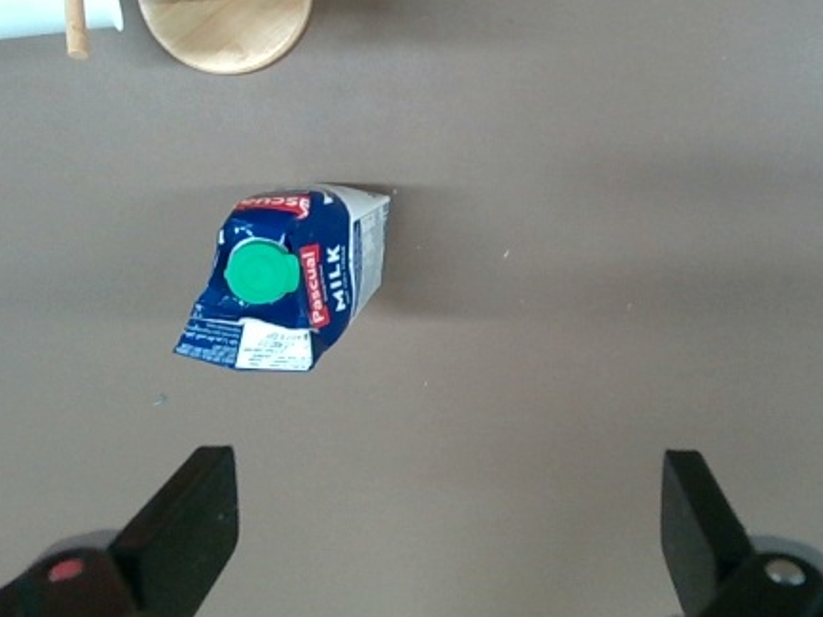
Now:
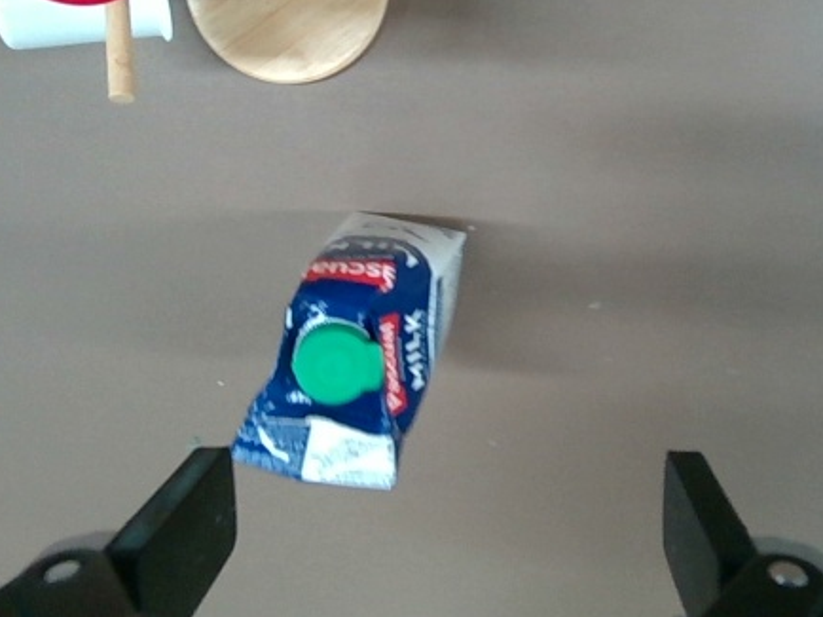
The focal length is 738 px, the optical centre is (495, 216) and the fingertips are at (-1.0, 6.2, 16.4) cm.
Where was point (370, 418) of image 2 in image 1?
[291, 316]
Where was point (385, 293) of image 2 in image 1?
[302, 219]
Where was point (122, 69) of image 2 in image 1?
[77, 33]
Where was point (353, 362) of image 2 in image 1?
[274, 270]
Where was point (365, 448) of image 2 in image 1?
[286, 340]
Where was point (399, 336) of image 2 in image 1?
[321, 265]
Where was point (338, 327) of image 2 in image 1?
[262, 243]
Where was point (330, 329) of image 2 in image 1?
[255, 244]
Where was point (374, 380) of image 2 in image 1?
[292, 284]
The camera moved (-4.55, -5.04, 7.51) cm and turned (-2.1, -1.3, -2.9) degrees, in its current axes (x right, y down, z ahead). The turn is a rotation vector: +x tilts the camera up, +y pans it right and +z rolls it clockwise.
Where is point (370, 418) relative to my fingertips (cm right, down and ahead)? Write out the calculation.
Same point in image 1: (291, 316)
Lens distortion: small
With the camera's turn undone = (291, 316) rotated by (2.1, 1.3, 2.9) degrees = (306, 278)
Parallax in y = 278 - 418 = -140 px
Pixels from centre = 278 - 216 = 62 px
Depth = (focal length · move down - pixels from centre · move ahead) / parallax = (738 · (-5.04) - 62 · 7.51) / (-140) = (-3719.52 - 465.62) / (-140) = -4185.14 / (-140) = 29.9 cm
Right of the camera = (x - centre x) · depth / focal length = (370 - 495) · 29.9 / 738 = -5.1 cm
Down from the camera = (y - centre y) · depth / focal length = (418 - 216) · 29.9 / 738 = 8.2 cm
Offset = (right, down, depth) - fingertips = (-5.1, 8.2, 29.9) - (-1.0, 6.2, 16.4) = (-4.1, 2.0, 13.5) cm
Between the fingers? no
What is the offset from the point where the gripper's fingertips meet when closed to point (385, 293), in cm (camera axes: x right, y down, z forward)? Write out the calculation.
Same point in image 1: (302, 219)
Lens distortion: small
With the camera's turn undone = (302, 219) rotated by (2.1, 1.3, 2.9) degrees = (320, 183)
Parallax in y = 183 - 293 = -110 px
Pixels from centre = 183 - 216 = -33 px
Depth = (focal length · move down - pixels from centre · move ahead) / parallax = (738 · (-5.04) - (-33) · 7.51) / (-110) = (-3719.52 - (-247.83)) / (-110) = -3471.69 / (-110) = 31.6 cm
Right of the camera = (x - centre x) · depth / focal length = (385 - 495) · 31.6 / 738 = -4.7 cm
Down from the camera = (y - centre y) · depth / focal length = (293 - 216) · 31.6 / 738 = 3.3 cm
Offset = (right, down, depth) - fingertips = (-4.7, 3.3, 31.6) - (-1.0, 6.2, 16.4) = (-3.7, -2.9, 15.2) cm
Between the fingers? no
